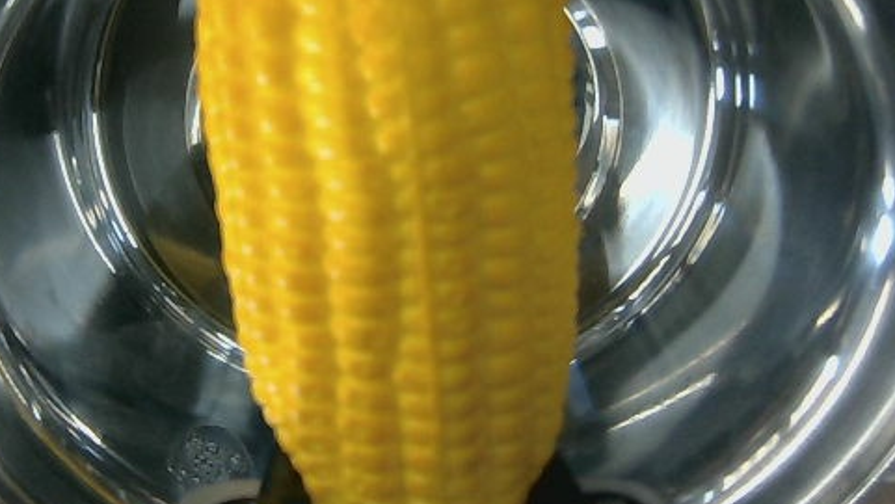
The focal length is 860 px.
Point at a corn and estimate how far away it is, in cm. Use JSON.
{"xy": [382, 36], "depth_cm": 11.0}
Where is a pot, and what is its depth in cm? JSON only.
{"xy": [15, 371], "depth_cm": 21.2}
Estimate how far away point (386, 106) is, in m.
0.112
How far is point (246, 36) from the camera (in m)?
0.112
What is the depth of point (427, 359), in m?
0.120
